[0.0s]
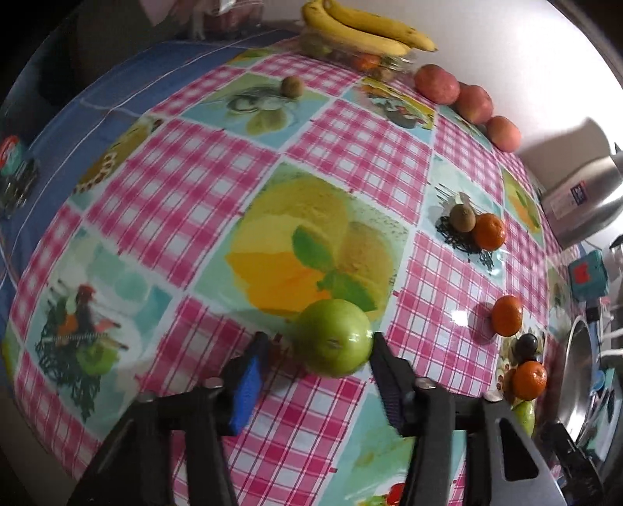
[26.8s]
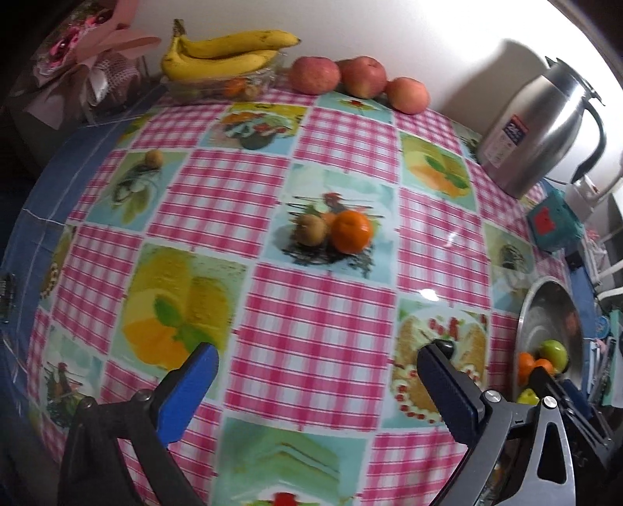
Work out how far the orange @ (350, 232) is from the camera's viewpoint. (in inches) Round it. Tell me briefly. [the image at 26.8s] 7 in.
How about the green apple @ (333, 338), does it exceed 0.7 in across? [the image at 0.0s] Yes.
